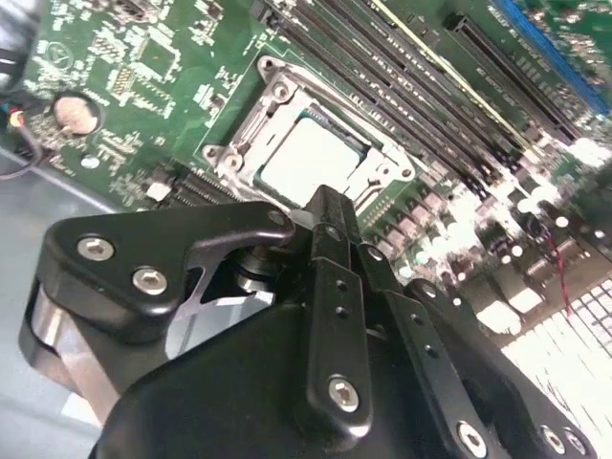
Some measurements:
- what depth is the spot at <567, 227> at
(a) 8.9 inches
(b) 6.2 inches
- (a) 8.9 inches
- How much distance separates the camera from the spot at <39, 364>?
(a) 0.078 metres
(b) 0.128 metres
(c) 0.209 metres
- (a) 0.078 metres
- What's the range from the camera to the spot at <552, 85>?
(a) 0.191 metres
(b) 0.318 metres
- (a) 0.191 metres
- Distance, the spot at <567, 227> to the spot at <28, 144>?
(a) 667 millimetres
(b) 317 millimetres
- (b) 317 millimetres
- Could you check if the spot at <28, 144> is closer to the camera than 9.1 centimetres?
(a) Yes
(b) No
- (b) No
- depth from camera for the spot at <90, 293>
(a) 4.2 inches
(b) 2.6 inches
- (b) 2.6 inches
